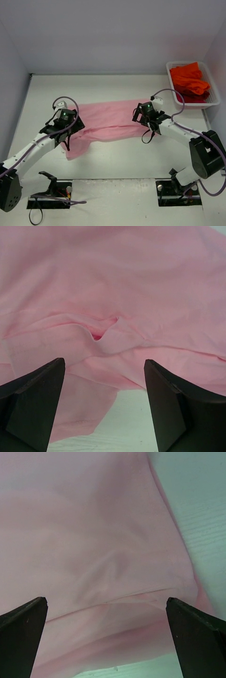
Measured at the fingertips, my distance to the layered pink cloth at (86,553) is 68 millimetres.
